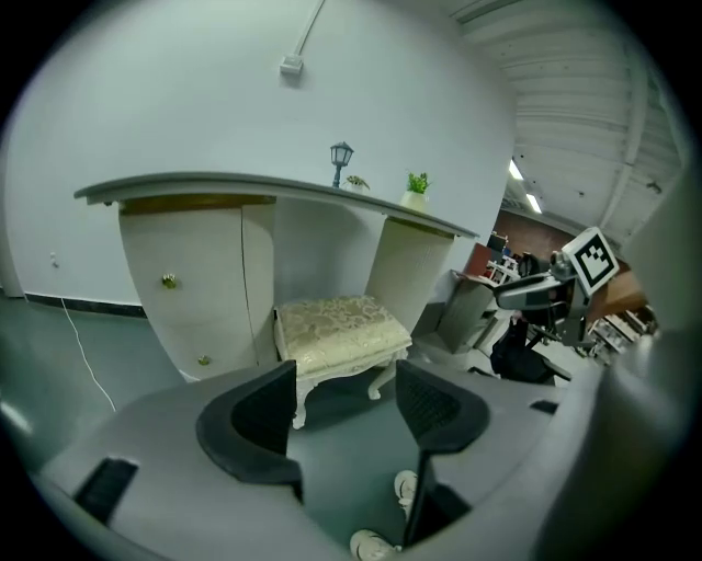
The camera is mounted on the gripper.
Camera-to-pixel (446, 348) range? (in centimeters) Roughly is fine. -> 150
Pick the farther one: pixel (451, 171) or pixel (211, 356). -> pixel (451, 171)
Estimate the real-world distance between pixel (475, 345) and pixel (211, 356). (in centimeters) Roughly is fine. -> 219
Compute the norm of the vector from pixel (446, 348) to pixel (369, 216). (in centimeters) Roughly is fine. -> 152
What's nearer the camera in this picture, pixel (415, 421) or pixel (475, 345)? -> pixel (415, 421)
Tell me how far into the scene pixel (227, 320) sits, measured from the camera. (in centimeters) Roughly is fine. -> 32
